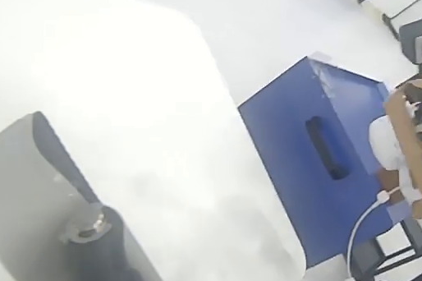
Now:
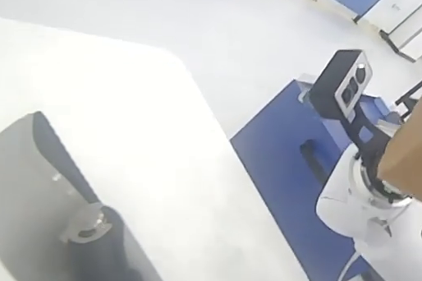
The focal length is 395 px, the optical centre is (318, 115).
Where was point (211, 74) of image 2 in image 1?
[213, 41]
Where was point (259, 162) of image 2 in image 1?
[266, 134]
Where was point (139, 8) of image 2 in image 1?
out of view
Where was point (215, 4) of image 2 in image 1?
out of view
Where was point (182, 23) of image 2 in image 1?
out of view
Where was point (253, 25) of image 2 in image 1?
out of view
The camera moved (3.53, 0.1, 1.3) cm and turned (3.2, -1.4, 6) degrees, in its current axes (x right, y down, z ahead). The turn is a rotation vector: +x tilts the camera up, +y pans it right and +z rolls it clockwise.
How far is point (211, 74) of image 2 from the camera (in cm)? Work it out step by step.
Same point in image 1: (213, 41)
Lens distortion: small
Without the rotation = (213, 41) rotated by (-3.2, 1.4, -6) degrees = (218, 75)
Parallax in x = 218 - 211 = 7 px, too small to triangulate
Depth ~ 230.5 cm
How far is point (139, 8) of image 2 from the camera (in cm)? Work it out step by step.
Same point in image 1: out of view, so can't triangulate
Depth ~ 218.9 cm
